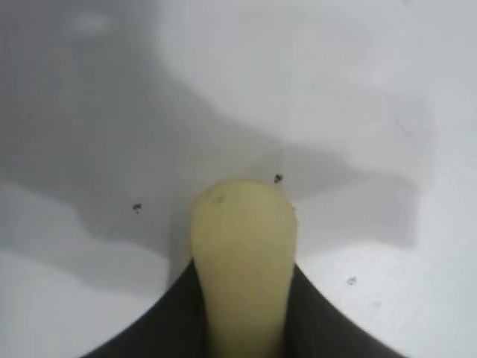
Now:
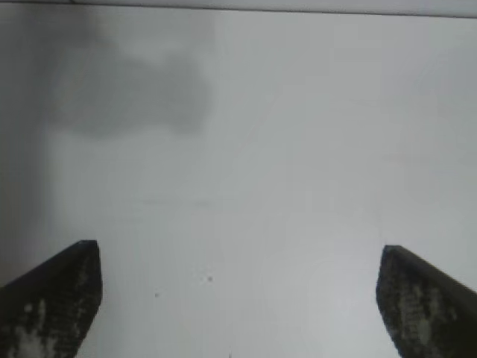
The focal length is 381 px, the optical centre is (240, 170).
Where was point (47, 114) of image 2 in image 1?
out of view
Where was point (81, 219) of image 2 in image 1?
out of view
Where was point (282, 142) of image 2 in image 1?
out of view
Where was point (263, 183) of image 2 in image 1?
out of view
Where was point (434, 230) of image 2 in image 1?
out of view
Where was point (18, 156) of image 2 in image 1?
out of view
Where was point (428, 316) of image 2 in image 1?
on the gripper
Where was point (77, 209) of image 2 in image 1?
out of view
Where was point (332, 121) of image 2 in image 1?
out of view
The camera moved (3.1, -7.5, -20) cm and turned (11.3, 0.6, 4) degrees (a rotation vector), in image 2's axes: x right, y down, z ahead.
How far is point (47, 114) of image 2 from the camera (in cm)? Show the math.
In image 1: out of view, so can't triangulate
Depth by eye ~ 32.5 cm
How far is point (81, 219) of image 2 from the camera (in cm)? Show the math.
In image 1: out of view, so can't triangulate
Depth by eye ~ 32.3 cm
